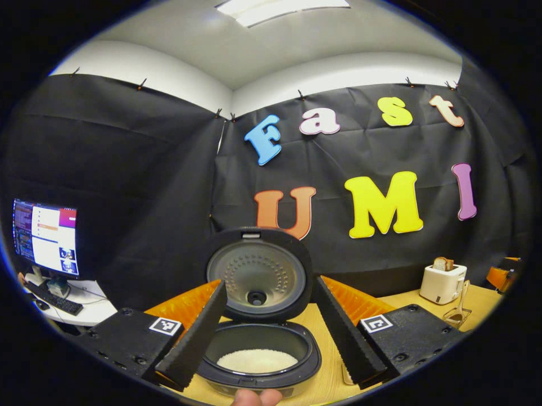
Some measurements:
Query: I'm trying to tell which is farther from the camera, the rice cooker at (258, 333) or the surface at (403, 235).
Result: Farther: the surface at (403, 235)
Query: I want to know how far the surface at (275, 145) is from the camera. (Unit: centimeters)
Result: Looks like 98.5cm.
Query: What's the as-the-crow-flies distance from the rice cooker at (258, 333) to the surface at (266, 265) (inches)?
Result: It's about 7.6in.
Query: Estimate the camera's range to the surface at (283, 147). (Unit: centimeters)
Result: 96.3cm from the camera.
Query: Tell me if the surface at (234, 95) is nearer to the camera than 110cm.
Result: no
